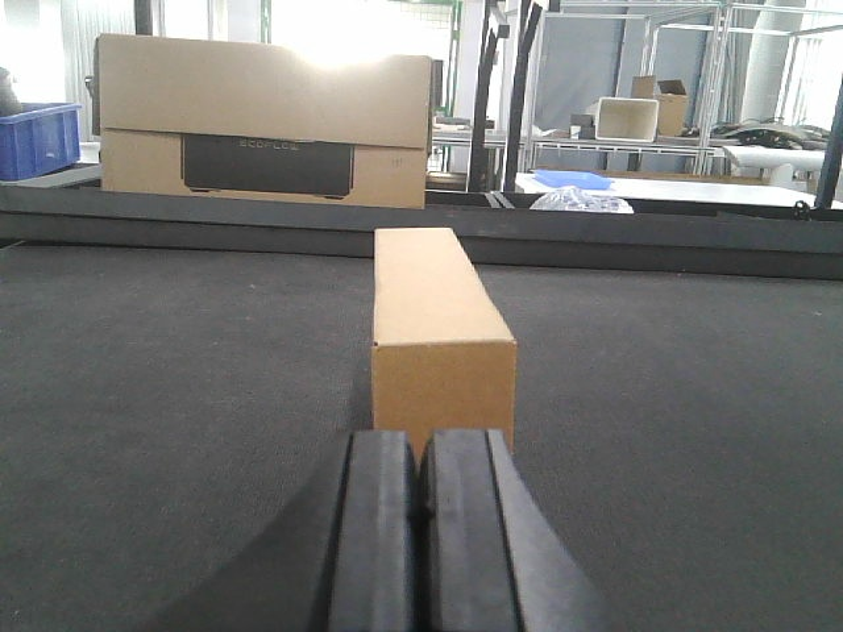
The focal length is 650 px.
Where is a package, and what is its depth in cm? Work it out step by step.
Pixel: (441, 336)
Edges: (373, 343), (515, 343)
Span in the image = 515 - 373 = 142 px
True span: about 6.5 cm
Distance from the camera = focal length * true span / span in the image = 650 * 6.5 / 142 = 29.8 cm
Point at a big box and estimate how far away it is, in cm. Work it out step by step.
Pixel: (265, 125)
Edges: (100, 112), (429, 131)
Span in the image = sqrt((429 - 100)^2 + (131 - 112)^2) = 330 px
True span: about 53.3 cm
Distance from the camera = focal length * true span / span in the image = 650 * 53.3 / 330 = 105.0 cm
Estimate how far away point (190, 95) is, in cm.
104.5
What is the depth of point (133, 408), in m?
0.49
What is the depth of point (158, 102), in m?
1.05
